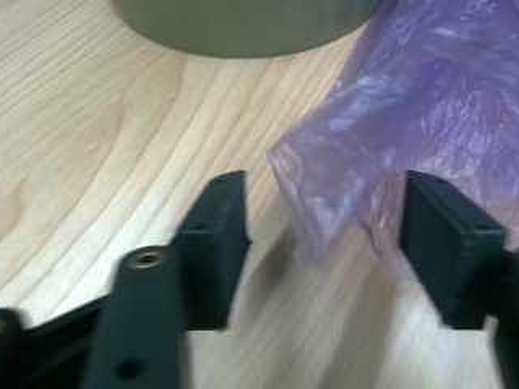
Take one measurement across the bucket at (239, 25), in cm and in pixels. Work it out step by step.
True size ≈ 11.0 cm
Edge pixels: (133, 29), (354, 29)
Size in the image = 354 - 133 = 221 px
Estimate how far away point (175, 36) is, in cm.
16.4
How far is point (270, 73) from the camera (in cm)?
16.3
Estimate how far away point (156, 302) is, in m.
0.057
